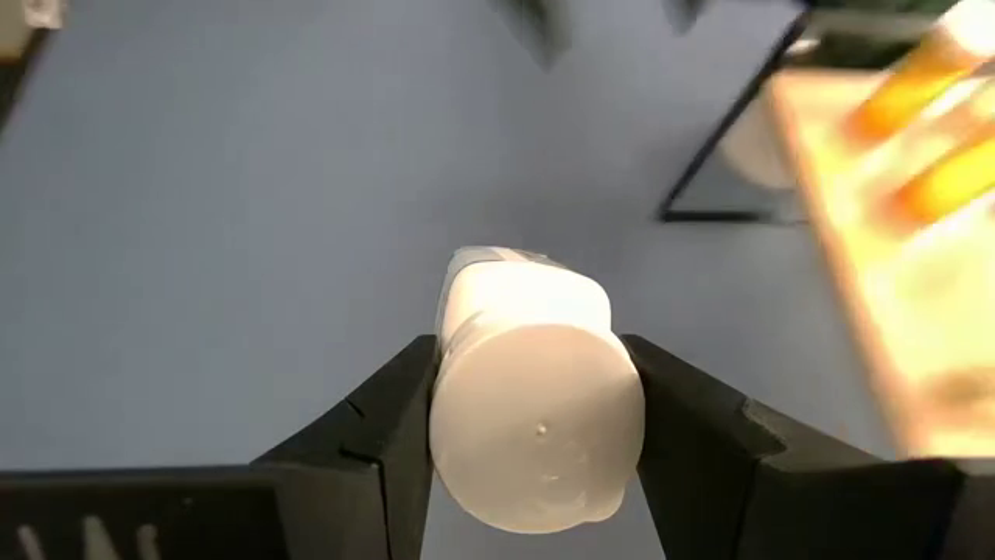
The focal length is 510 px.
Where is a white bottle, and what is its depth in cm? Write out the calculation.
Pixel: (537, 420)
Edges: (435, 384), (643, 400)
Span in the image = sqrt((643 - 435)^2 + (400 - 384)^2) = 209 px
Real span: about 3.7 cm
Distance = focal length * real span / span in the image = 510 * 3.7 / 209 = 9.0 cm
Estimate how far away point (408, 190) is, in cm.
39.0
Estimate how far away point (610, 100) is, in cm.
45.6
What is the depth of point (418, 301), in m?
0.350
